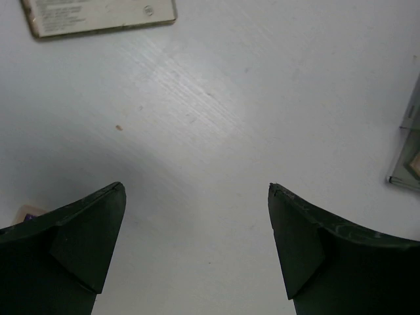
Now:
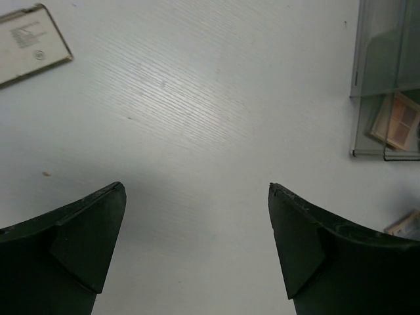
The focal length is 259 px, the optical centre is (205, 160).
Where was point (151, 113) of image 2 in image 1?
[229, 95]
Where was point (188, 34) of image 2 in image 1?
[280, 30]
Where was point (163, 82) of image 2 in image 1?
[247, 68]
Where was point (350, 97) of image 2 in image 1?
[400, 127]
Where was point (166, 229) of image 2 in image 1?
[212, 209]
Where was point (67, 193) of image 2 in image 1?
[133, 151]
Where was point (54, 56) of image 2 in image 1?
[160, 15]
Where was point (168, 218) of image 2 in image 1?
[217, 200]
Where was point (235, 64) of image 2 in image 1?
[313, 69]
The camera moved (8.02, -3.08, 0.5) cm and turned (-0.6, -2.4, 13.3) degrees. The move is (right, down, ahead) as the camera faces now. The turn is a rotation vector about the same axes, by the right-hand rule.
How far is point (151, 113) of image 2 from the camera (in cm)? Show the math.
In image 1: (229, 95)
Lens distortion: small
Without the rotation = (229, 95) rotated by (0.6, 2.4, -13.3) degrees = (224, 87)
Disparity in x = 224 − 151 = 73 px
Pixels from centre = 224 − 205 = 19 px
Depth = (focal length × move right − pixels from centre × move ahead) / disparity = (259 × 8.02 − 19 × 0.5) / 73 = (2077.18 − 9.5) / 73 = 2067.68 / 73 = 28.3 cm
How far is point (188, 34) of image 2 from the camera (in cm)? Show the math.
In image 1: (280, 30)
Lens distortion: small
Without the rotation = (280, 30) rotated by (0.6, 2.4, -13.3) degrees = (259, 10)
Disparity in x = 259 − 188 = 71 px
Pixels from centre = 259 − 205 = 54 px
Depth = (focal length × move right − pixels from centre × move ahead) / disparity = (259 × 8.02 − 54 × 0.5) / 71 = (2077.18 − 27) / 71 = 2050.18 / 71 = 28.9 cm
